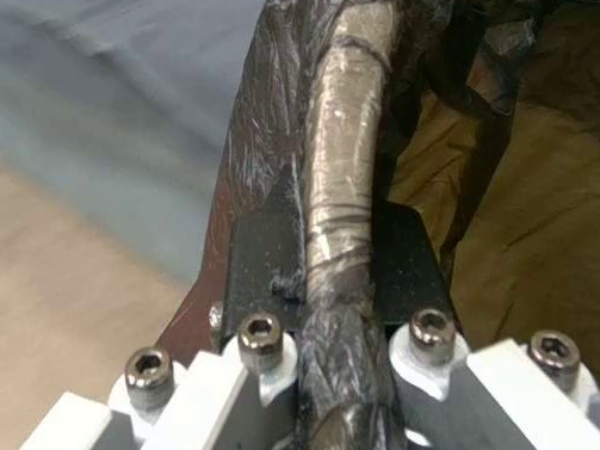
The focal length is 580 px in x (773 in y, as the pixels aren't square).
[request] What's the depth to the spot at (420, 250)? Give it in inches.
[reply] 5 in, roughly.
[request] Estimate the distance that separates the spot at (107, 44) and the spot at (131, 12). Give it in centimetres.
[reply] Around 6 cm.
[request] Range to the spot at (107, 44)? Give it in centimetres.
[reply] Estimated at 64 cm.
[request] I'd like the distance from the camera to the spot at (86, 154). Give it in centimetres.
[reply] Its depth is about 79 cm.
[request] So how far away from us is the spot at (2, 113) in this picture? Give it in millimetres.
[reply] About 924 mm from the camera.
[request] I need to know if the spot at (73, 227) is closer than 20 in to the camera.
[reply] no
